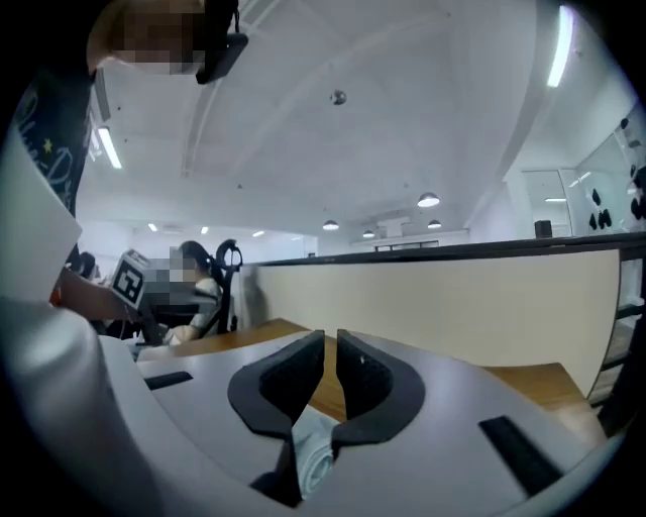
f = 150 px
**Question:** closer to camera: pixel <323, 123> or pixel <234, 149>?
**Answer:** Pixel <323, 123>.

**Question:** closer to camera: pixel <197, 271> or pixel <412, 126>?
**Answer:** Pixel <197, 271>.

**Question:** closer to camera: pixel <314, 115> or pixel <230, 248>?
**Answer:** Pixel <230, 248>.

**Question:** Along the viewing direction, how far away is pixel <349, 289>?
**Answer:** About 0.46 m.

